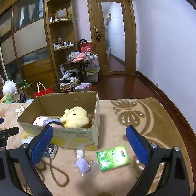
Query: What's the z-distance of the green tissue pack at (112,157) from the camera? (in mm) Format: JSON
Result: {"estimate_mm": 188}
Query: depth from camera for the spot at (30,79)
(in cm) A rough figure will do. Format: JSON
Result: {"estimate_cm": 135}
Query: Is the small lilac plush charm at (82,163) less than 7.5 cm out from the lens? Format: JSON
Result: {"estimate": false}
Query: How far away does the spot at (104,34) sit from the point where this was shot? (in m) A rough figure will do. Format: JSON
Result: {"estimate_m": 1.51}
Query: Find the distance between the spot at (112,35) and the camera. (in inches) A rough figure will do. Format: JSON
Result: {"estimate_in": 62}
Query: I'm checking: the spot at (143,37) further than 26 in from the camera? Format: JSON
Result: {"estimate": true}
